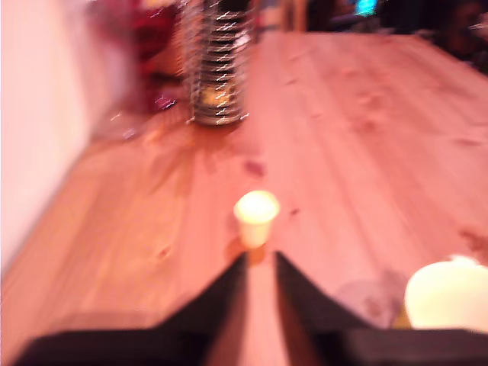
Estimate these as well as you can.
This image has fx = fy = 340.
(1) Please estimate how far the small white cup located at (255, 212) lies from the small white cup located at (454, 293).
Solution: The actual distance between the small white cup located at (255, 212) and the small white cup located at (454, 293) is close to 15.3 centimeters.
